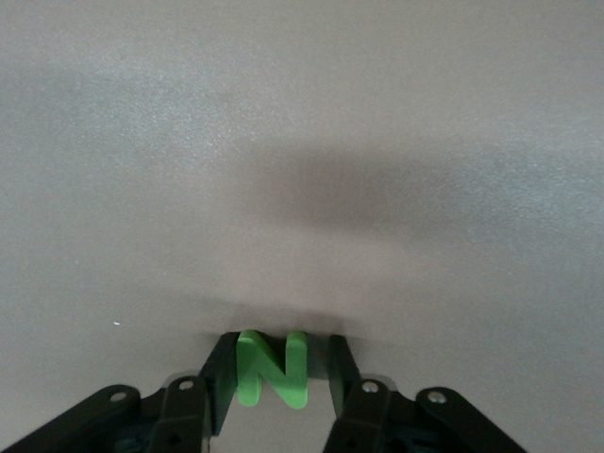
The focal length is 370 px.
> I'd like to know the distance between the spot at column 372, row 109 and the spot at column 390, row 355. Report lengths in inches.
3.9 in
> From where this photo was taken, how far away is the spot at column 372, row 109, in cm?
13.5 cm
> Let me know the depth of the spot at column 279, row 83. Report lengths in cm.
13.4 cm
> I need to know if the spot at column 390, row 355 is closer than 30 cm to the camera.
yes
